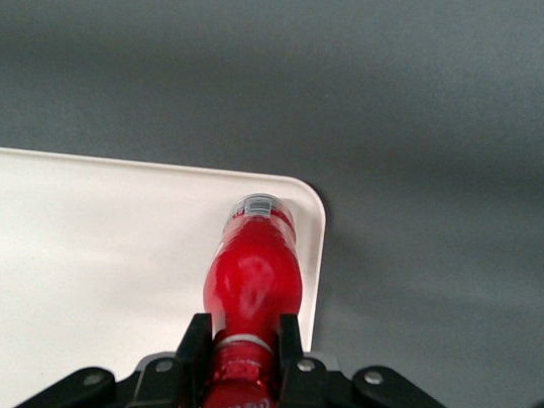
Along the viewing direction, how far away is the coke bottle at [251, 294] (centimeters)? 16.3 centimeters
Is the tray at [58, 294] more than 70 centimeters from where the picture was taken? nope
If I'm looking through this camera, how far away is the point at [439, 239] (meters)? 0.320 meters
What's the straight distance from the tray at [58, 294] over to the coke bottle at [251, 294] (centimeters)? 26.0 centimeters
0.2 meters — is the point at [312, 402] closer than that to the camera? yep
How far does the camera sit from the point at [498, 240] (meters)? 0.317 meters
